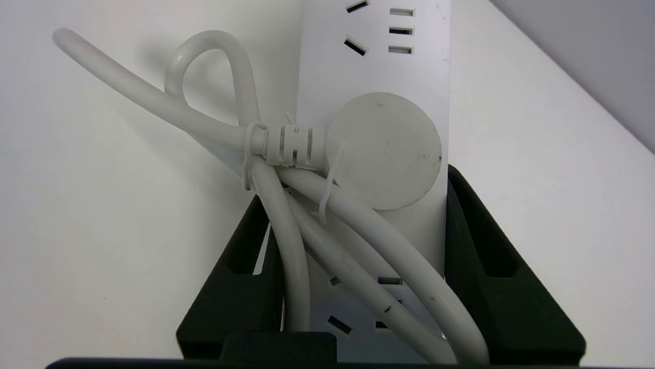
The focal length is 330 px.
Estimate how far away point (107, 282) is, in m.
0.15
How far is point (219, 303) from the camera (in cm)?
7.5
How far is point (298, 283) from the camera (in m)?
0.09
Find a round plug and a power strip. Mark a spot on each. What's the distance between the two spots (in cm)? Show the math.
Round plug: pixel (384, 150), depth ≈ 9.6 cm
Power strip: pixel (376, 66), depth ≈ 11.2 cm
Difference across the image ≈ 3.0 cm
Depth difference = 11.2 - 9.6 = 1.6 cm
Distance = √(difference across the image² + depth difference²) = √(3.0² + 1.6²) = 3.4 cm
